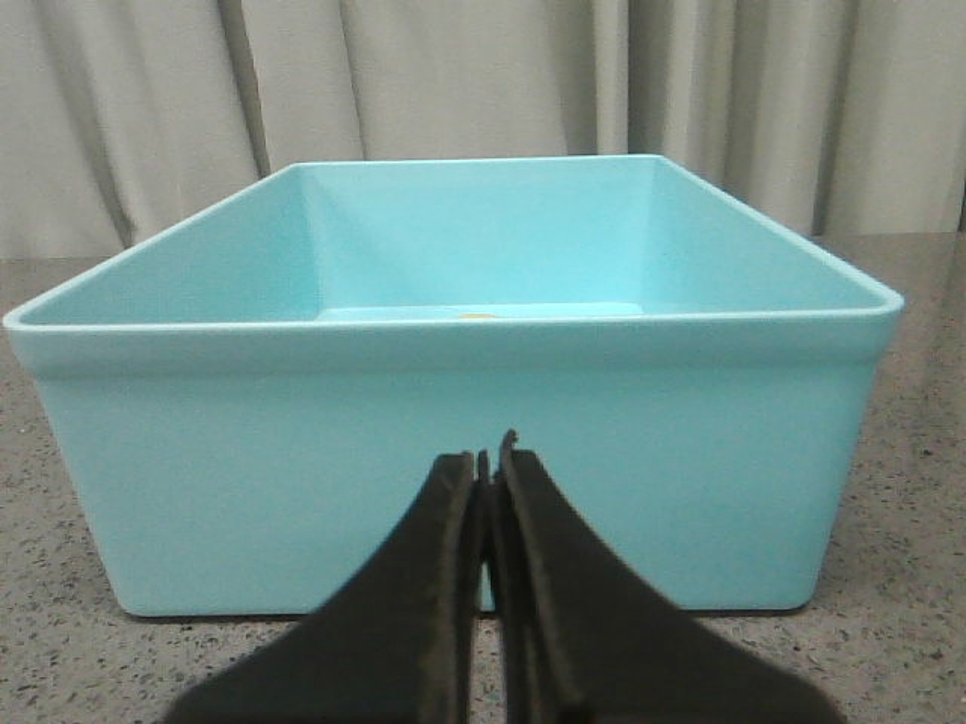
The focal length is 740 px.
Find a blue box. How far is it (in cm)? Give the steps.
Position in the image: (257, 380)
Edge pixels: (39, 389), (872, 380)
Size in the image = √((872 - 39)² + (389 - 380)²) = 833 px
Physical size ≈ 21.8 cm
Distance = focal length × physical size / size in the image = 740 × 21.8 / 833 = 19.4 cm
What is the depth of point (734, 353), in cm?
18.9
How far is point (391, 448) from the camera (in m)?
0.203
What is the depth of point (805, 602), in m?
0.227
